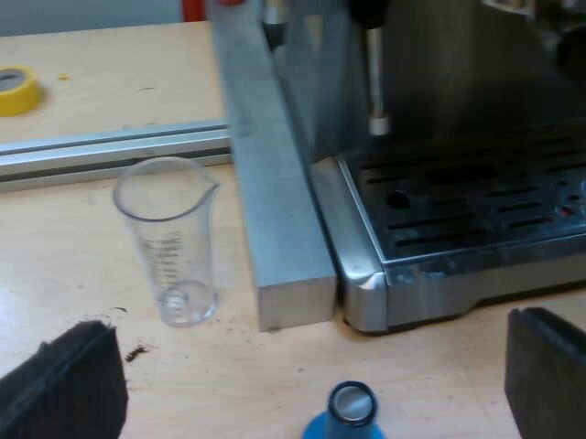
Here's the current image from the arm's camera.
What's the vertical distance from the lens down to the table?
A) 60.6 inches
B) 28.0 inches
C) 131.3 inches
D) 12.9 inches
D
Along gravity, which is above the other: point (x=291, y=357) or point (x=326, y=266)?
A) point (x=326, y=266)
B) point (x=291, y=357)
A
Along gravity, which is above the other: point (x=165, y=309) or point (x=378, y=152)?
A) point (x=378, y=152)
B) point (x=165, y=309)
A
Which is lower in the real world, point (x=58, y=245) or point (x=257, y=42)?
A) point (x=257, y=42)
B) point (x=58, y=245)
B
